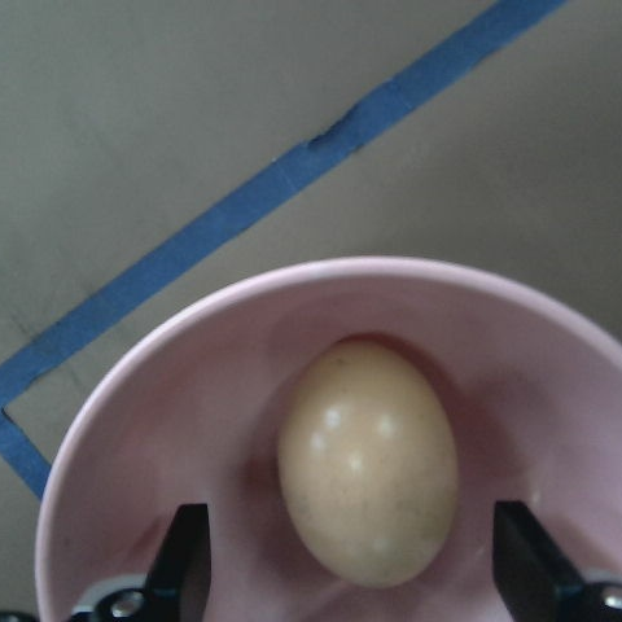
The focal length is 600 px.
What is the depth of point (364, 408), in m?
0.137
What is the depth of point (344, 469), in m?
0.133
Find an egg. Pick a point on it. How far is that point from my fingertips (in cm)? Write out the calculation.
Where the fingertips would meet: pixel (349, 528), depth ~ 16.0 cm
Egg: pixel (367, 456), depth ~ 13.3 cm
Ahead = object depth - fingertip depth = 13.3 - 16.0 = -2.7 cm
Right of the fingertips ~ 0.2 cm
Down from the fingertips ~ -2.6 cm
Straight-line distance = sqrt(ahead**2 + right**2 + down**2) = sqrt((-2.7)**2 + 0.2**2 + (-2.6)**2) = 3.8 cm
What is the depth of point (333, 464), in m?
0.134
